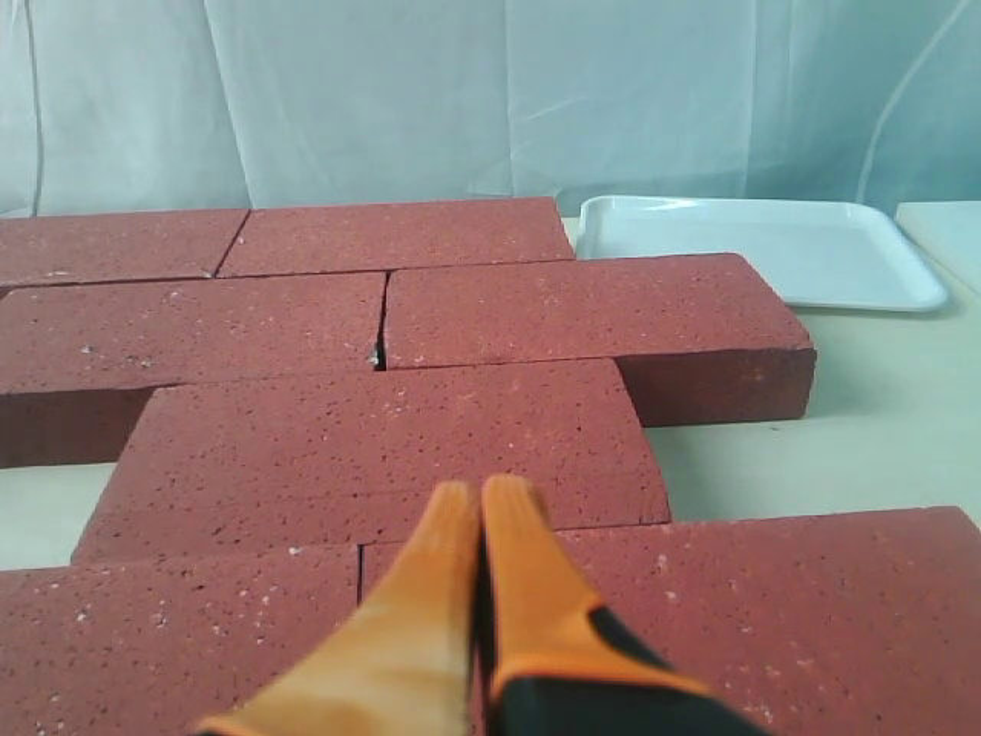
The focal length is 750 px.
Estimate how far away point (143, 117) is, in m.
0.69
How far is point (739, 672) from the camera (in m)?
0.25
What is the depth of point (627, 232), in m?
0.67
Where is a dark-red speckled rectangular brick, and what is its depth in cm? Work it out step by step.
Pixel: (322, 459)
Endpoints: (113, 475), (645, 438)
Size in the image = sqrt((645 - 113)^2 + (475 - 438)^2) = 533 px
Physical size: about 23.5 cm
Depth = focal length * physical size / size in the image = 750 * 23.5 / 533 = 33.1 cm
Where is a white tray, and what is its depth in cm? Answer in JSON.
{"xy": [825, 253], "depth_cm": 61.8}
